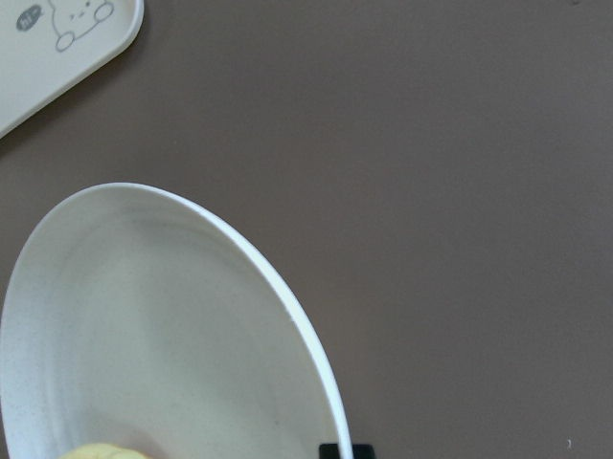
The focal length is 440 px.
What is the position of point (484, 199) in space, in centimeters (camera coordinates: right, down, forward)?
(10.2, -1.7, 25.5)

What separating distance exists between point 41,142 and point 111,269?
0.220 meters

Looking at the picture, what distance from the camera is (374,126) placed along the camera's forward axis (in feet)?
0.917

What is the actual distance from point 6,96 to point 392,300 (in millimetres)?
350

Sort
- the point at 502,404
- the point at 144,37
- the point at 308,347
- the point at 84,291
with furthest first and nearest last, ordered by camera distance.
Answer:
the point at 144,37 → the point at 502,404 → the point at 84,291 → the point at 308,347

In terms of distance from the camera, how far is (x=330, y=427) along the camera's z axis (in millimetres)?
159

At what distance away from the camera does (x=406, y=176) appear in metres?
0.274

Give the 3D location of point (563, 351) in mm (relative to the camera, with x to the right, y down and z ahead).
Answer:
(139, 67, 240)

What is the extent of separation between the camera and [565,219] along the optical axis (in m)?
0.242

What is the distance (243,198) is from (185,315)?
0.431ft

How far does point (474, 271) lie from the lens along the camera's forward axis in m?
0.256

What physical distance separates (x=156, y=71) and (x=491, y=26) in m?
0.229

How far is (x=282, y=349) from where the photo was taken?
202 millimetres

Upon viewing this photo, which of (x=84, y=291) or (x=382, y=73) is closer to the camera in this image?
(x=84, y=291)

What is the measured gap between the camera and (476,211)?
0.256m

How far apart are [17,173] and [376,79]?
0.300 meters

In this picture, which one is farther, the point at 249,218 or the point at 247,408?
the point at 249,218

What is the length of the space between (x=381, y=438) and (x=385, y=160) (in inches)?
6.78

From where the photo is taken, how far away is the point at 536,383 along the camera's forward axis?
243 mm

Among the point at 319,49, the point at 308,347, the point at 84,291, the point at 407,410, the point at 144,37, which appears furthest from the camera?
the point at 144,37

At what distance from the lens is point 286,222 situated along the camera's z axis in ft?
0.972

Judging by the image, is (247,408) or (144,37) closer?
(247,408)

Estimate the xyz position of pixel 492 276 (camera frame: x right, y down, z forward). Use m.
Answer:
(0.105, 0.028, 0.252)
